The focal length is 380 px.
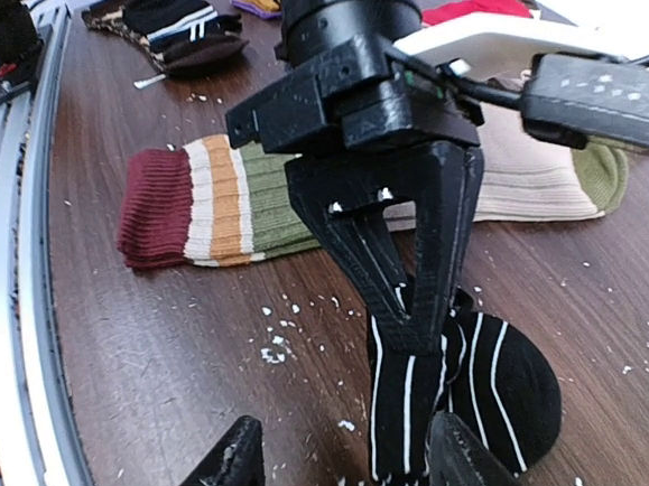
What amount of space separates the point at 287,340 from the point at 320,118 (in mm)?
99

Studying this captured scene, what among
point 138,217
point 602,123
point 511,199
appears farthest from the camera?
point 511,199

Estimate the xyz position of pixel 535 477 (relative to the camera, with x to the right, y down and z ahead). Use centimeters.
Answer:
(8.8, 10.2, 12.4)

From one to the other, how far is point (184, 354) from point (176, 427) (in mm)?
33

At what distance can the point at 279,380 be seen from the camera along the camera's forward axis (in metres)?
0.151

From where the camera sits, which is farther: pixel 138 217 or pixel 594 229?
pixel 594 229

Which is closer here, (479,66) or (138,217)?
(479,66)

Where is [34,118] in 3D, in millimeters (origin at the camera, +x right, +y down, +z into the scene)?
(-259, -107, 257)

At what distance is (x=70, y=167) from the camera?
221 millimetres

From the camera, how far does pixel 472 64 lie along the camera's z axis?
0.110 m

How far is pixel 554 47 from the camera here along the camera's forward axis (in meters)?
0.086

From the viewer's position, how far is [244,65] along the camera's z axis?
294 mm

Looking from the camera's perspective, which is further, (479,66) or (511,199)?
(511,199)

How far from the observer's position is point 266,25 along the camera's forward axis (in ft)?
1.127

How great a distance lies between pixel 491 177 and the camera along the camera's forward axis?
20.5cm

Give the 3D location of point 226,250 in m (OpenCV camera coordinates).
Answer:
(-0.046, 0.004, 0.177)

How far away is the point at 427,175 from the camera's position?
11.3 centimetres

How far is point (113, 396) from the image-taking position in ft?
0.465

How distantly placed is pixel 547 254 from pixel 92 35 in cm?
51.1

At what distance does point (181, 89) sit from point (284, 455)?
0.874ft

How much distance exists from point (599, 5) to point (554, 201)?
1.605ft

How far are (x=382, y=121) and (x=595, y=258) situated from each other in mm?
181

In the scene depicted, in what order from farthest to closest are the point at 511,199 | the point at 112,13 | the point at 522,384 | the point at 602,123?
the point at 112,13 > the point at 511,199 > the point at 522,384 > the point at 602,123
